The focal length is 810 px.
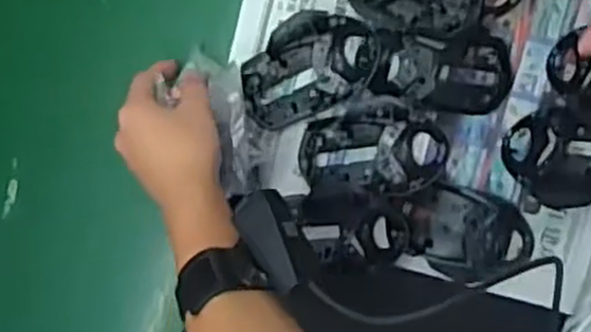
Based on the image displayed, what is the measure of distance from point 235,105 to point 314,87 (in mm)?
85

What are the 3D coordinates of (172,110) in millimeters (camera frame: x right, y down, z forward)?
(-93, -42, 613)

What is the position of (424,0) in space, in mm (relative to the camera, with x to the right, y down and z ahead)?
(99, -127, 625)

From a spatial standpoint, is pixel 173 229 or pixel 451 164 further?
pixel 451 164

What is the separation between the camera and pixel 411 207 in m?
0.66

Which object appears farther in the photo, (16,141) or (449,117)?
(16,141)

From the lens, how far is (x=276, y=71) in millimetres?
656

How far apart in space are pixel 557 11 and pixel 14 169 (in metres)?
0.48

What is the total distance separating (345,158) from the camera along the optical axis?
662mm

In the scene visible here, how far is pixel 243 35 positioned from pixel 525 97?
0.23 metres

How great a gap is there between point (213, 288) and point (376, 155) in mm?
203

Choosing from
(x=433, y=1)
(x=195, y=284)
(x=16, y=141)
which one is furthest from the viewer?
(x=16, y=141)

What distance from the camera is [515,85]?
643mm

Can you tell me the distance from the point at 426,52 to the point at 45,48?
0.33 m

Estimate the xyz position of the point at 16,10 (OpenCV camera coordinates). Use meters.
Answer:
(-0.241, -0.134, 0.700)

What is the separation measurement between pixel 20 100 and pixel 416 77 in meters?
0.34

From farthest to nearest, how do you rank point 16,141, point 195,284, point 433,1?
point 16,141, point 433,1, point 195,284

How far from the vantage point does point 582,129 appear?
25.01 inches

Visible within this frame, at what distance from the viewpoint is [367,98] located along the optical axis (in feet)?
2.10

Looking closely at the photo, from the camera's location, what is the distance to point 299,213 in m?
0.64

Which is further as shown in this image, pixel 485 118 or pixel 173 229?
pixel 485 118

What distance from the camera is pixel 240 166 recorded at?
599mm

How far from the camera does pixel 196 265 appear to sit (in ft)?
1.74
